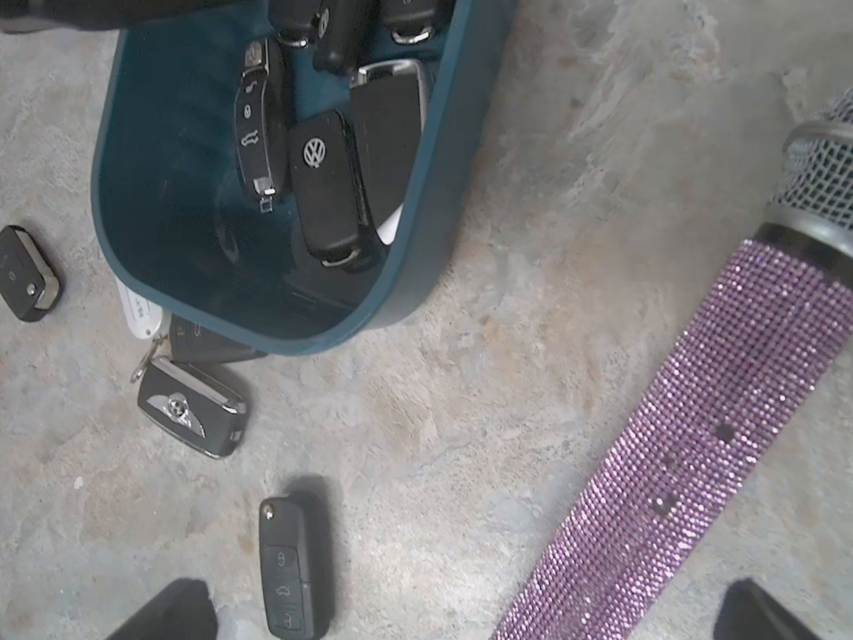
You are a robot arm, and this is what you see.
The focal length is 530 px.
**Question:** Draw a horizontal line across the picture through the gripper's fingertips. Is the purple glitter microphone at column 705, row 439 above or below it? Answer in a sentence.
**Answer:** In the picture, the purple glitter microphone at column 705, row 439 is above the gripper's fingertips.

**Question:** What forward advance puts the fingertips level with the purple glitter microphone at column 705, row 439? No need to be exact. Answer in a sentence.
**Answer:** Looking down the gripper's axis, the fingertips are behind the purple glitter microphone at column 705, row 439 by 7cm.

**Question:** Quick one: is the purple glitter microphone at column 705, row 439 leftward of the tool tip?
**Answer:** No

